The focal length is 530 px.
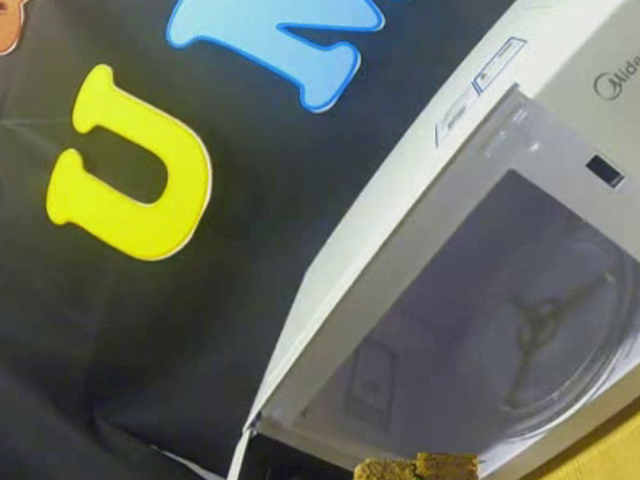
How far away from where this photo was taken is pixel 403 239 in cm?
26.1

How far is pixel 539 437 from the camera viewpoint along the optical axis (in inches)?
13.47

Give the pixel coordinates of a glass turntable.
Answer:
[534, 327]

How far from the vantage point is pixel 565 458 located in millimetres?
347

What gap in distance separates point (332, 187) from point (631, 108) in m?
0.568

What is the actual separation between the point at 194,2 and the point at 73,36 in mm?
223

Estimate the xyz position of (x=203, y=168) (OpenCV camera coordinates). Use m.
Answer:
(-0.175, -0.126, 0.776)

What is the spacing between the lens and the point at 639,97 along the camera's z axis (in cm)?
18.7

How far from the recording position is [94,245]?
868 millimetres

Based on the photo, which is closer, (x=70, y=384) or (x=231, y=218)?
(x=231, y=218)

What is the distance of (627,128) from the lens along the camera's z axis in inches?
7.71

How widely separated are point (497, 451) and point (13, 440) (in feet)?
2.987

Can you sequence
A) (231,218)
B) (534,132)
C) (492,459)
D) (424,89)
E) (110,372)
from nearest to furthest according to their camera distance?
(534,132)
(492,459)
(424,89)
(231,218)
(110,372)

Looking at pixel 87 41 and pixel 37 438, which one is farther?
pixel 37 438

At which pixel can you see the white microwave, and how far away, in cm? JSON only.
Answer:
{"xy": [598, 150], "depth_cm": 20.7}

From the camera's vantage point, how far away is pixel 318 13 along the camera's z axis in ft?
2.119

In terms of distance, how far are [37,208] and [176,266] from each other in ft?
1.003

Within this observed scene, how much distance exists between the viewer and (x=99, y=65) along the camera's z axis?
0.740m

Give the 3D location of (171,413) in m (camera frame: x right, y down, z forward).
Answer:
(-0.306, 0.375, 0.966)
